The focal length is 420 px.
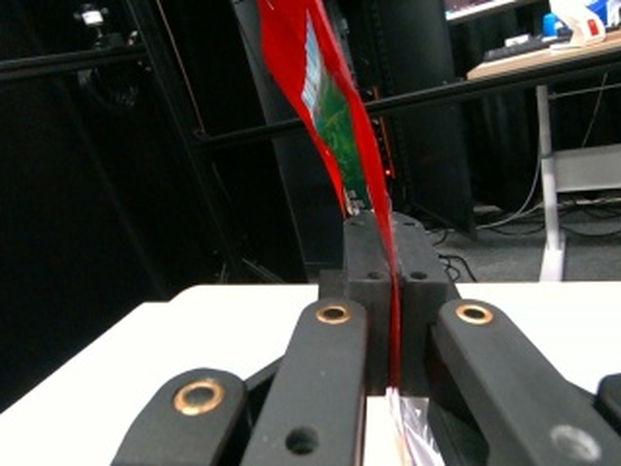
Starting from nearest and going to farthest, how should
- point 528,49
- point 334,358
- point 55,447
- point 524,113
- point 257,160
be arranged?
point 334,358
point 55,447
point 528,49
point 257,160
point 524,113

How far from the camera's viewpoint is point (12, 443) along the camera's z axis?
1.252 feet

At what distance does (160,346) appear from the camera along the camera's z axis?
1.494 ft

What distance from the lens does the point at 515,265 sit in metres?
1.506

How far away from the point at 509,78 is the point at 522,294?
0.686 m

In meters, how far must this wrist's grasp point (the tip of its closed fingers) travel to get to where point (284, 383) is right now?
0.059

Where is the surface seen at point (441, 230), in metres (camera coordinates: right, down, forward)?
(0.598, -0.013, 1.884)

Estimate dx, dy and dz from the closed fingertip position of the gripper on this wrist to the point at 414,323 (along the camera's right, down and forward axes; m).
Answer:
(0.003, 0.011, -0.031)

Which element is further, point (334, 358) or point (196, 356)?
point (196, 356)

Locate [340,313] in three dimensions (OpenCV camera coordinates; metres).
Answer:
(0.006, 0.014, 0.076)

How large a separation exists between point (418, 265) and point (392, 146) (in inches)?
73.91

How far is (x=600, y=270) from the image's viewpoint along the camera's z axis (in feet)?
4.389

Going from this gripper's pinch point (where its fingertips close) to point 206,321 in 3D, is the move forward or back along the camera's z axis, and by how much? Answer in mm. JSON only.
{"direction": "forward", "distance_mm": 362}

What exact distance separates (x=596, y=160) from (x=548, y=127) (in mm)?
223

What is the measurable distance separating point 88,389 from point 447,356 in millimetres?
449

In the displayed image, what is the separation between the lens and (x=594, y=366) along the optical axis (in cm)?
26.0

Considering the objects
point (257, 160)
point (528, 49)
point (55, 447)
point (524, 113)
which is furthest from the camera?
point (524, 113)

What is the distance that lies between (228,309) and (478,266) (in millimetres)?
1322

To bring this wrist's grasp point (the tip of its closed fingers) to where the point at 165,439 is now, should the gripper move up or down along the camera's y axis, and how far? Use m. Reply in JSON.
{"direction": "down", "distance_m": 0.018}

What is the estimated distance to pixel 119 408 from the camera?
380 mm

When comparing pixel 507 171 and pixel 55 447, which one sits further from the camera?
pixel 507 171

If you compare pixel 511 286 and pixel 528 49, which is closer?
pixel 511 286

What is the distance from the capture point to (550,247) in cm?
147.5

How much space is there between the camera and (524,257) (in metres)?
1.540

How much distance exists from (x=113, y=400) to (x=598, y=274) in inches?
57.88

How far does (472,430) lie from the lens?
0.066 m

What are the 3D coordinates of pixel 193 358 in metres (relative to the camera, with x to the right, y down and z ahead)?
(-0.112, 0.121, 0.416)
